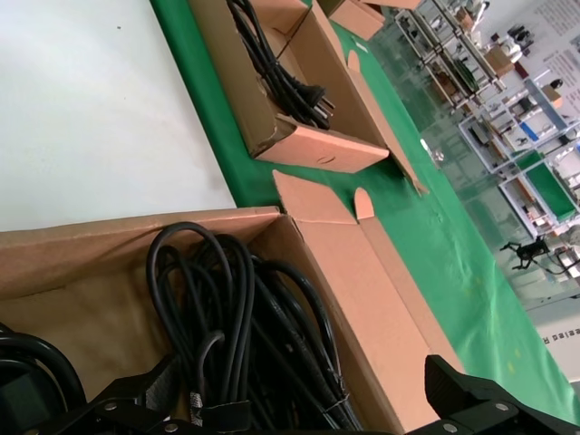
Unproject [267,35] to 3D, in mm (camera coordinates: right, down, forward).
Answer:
(-31, -237, 458)

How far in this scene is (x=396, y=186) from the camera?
1.737 ft

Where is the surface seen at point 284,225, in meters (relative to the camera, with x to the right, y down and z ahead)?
(-0.005, 0.004, 0.241)

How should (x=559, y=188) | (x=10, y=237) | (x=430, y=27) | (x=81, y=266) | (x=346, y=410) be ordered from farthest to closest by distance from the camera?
(x=430, y=27), (x=559, y=188), (x=346, y=410), (x=81, y=266), (x=10, y=237)

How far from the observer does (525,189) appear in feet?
12.254

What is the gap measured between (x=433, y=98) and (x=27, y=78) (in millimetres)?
4394

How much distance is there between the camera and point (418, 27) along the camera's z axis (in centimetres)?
405.2

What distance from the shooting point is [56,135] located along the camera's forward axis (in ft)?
0.674

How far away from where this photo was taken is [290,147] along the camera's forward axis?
312 millimetres

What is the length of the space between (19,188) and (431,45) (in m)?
4.626

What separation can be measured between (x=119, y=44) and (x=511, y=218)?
4.275m

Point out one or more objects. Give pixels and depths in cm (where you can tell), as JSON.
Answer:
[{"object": "looped cables", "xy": [246, 318]}, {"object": "full box", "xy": [135, 241], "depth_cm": 16.5}, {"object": "partition box", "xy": [316, 145], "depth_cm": 32.1}]

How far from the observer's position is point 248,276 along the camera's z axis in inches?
7.18

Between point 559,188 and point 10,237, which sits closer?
point 10,237

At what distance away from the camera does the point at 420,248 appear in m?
0.481

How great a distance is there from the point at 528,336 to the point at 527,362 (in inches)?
2.99

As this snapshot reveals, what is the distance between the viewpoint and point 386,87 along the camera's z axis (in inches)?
30.48

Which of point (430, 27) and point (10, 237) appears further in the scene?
point (430, 27)
